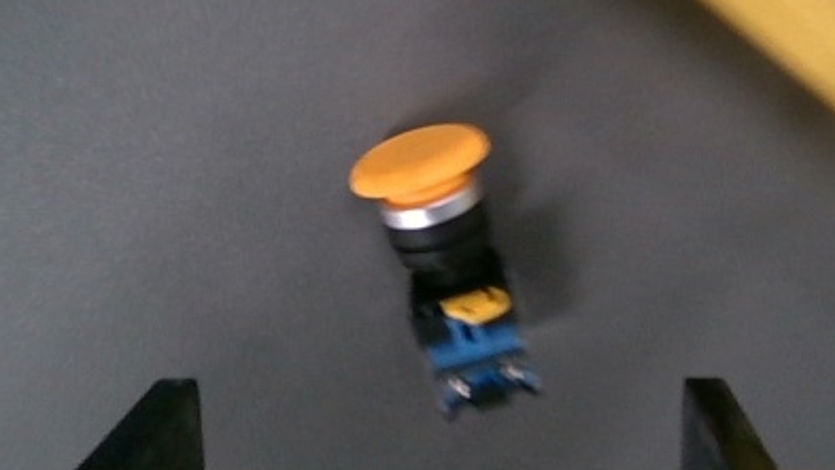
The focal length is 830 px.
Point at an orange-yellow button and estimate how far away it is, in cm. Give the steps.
Location: (415, 169)
Endpoints: (355, 193), (488, 140)
Size in pixels = √((488 - 355)² + (193 - 140)²) = 143 px
Real size ≈ 3.8 cm
Depth = focal length × real size / size in pixels = 830 × 3.8 / 143 = 22.1 cm
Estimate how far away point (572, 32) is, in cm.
23.6
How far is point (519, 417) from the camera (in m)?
0.268
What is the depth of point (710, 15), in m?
0.237
